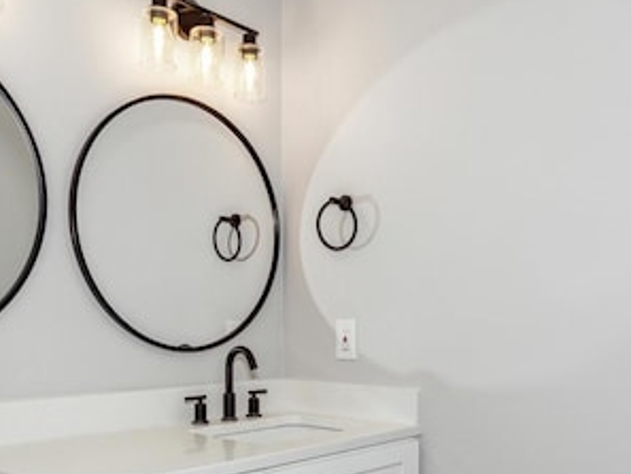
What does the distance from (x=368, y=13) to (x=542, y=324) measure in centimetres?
112

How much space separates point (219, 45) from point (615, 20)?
3.70ft

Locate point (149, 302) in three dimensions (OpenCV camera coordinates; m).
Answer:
(-0.48, 0.19, 2.02)

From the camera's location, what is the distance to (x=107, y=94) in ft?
6.54

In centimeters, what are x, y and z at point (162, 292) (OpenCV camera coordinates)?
(-45, 17, 206)

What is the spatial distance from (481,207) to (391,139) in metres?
0.38

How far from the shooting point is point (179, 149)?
7.11ft

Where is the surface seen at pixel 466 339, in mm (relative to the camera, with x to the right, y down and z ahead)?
(415, 284, 1919)

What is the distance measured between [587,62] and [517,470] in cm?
104

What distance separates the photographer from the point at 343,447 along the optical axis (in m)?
1.69

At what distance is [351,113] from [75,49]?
84 cm

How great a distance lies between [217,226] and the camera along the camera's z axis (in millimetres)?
2254

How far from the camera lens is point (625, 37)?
173 centimetres

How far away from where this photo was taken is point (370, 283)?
84.5 inches

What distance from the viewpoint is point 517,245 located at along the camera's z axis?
1851mm

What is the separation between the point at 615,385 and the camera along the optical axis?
1651 millimetres

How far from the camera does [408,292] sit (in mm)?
2052

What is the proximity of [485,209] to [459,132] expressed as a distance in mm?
235

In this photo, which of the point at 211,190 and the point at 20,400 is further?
the point at 211,190

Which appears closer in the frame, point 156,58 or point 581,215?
point 581,215

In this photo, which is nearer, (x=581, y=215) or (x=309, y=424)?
(x=581, y=215)
